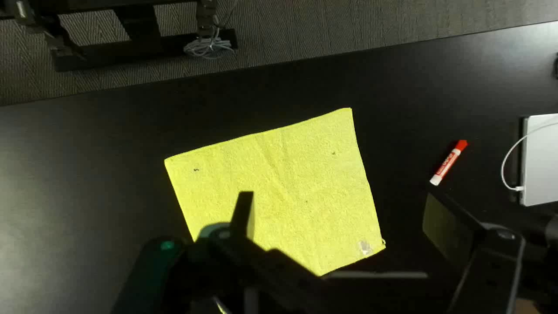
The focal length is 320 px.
- Is the surface at (x=204, y=207) nearer than 40 centimetres to the camera or not?
- No.
- Tell me how far into the scene the surface at (x=497, y=201) sits, measured from the camera. Tell me briefly.
- That's 76.9 centimetres.
- How far apart are the surface at (x=497, y=201) and the surface at (x=204, y=207) in real space, point to point? Tell me briefly.
- Around 68.5 centimetres, point to point.
